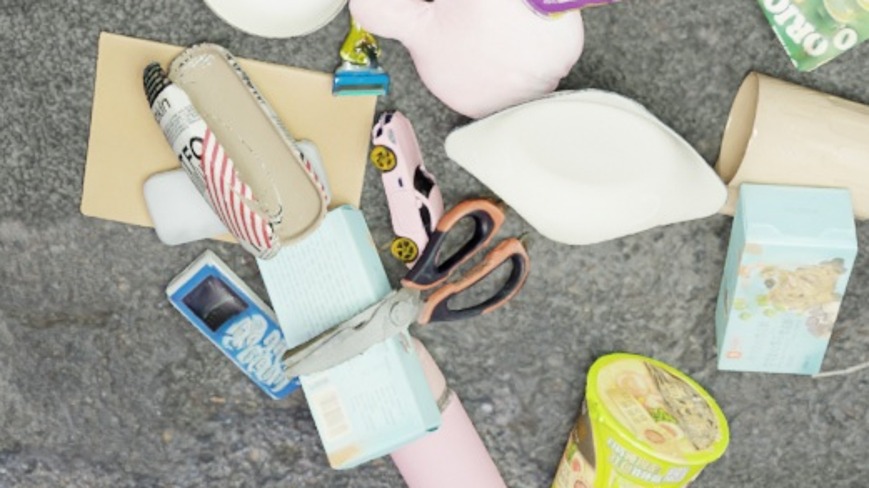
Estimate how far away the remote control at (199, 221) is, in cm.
112.9
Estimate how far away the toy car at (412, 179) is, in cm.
111.0
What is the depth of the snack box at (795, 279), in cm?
107.2
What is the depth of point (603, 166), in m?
1.055
